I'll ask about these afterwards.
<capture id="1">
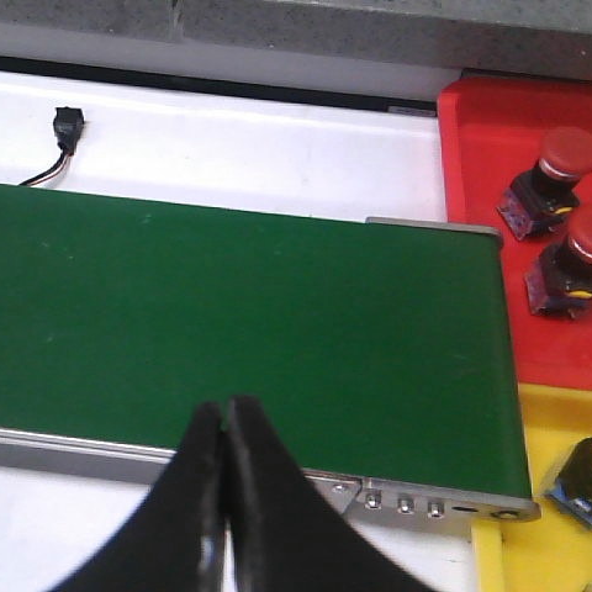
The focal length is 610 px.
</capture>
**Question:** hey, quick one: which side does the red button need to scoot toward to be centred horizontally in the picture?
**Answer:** left

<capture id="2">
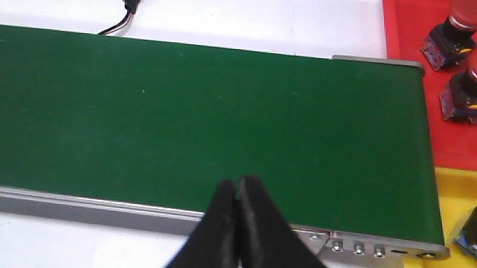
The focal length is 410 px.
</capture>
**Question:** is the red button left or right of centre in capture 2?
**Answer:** right

